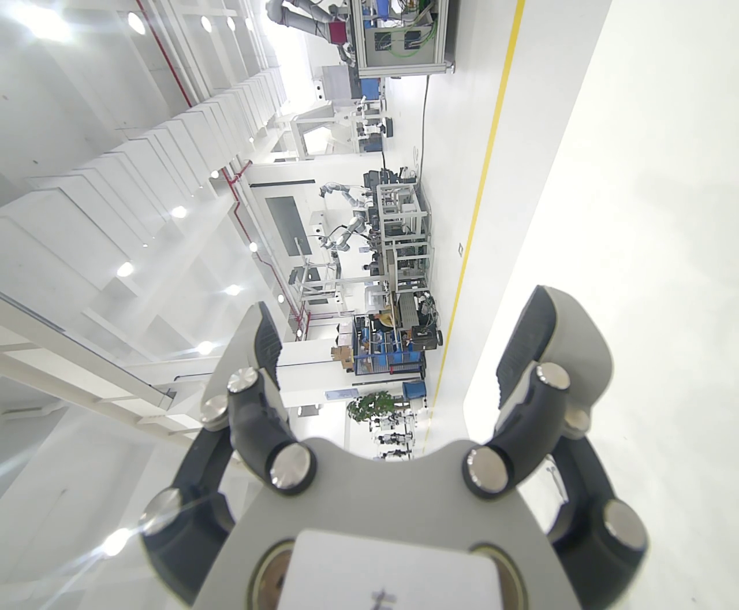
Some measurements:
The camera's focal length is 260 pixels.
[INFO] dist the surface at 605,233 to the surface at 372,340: 5.445 m
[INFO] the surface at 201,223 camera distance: 5.095 m
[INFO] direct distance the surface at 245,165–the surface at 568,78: 6.970 m
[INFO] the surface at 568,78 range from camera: 1.162 m
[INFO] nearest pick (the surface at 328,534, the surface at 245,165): the surface at 328,534
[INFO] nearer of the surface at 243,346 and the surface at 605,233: the surface at 243,346
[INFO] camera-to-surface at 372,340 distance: 5.519 m
